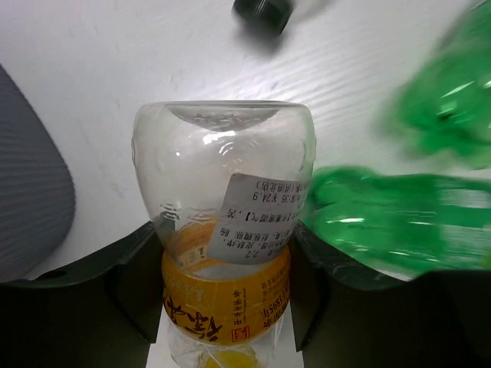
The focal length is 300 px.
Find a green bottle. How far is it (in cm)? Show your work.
Location: (411, 225)
Opposite edges: (394, 271), (404, 174)
Apparent size = sqrt((404 - 394)^2 + (271 - 174)^2) = 98 px
Real size: about 5.6 cm
Depth = focal length * real size / apparent size = 300 * 5.6 / 98 = 17.1 cm
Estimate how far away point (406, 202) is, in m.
0.160
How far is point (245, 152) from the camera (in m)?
0.112
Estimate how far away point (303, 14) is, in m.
0.204
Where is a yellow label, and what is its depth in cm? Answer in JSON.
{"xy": [224, 312], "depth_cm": 9.7}
